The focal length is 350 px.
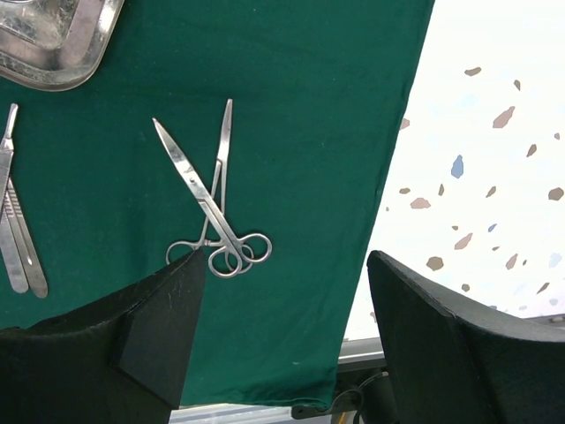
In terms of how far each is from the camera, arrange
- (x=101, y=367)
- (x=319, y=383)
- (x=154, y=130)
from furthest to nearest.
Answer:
(x=319, y=383)
(x=154, y=130)
(x=101, y=367)

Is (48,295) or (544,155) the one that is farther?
(544,155)

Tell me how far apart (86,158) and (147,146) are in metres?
0.041

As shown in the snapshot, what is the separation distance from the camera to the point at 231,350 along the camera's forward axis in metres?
0.333

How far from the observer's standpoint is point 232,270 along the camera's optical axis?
29.3 cm

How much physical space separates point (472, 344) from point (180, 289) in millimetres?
87

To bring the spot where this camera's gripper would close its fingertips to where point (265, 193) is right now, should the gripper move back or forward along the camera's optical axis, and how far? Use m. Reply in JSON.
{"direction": "forward", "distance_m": 0.121}

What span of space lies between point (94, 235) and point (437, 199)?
285 millimetres

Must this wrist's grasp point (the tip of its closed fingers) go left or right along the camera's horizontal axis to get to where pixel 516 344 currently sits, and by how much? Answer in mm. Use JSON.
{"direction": "right", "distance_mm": 37}

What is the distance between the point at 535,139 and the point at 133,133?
1.092ft

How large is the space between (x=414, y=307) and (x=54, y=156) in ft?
0.784

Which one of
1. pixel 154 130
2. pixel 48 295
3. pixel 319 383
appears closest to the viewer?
pixel 154 130

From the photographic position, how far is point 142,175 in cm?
24.4

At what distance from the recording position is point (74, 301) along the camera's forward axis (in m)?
0.276

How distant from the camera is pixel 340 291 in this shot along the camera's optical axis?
33.0 cm

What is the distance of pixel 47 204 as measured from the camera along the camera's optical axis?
0.238 meters

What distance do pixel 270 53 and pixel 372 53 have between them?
7.2 cm

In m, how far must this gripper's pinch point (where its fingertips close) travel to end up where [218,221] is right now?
0.133

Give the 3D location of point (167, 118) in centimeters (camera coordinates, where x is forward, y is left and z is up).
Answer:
(23.1, 8.2, 6.6)

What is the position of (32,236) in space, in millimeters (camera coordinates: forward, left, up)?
(246, 185, -13)

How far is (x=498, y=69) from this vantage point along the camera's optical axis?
270 mm

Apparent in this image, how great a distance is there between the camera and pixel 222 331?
0.321 m

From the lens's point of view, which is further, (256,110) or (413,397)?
(256,110)

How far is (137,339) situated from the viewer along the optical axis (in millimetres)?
84

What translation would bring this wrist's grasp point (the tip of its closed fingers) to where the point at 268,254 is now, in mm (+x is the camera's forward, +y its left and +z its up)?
(143, 16, -13)

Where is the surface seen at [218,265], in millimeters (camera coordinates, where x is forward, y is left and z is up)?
(289, 59, -40)

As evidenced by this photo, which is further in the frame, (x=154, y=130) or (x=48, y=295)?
(x=48, y=295)
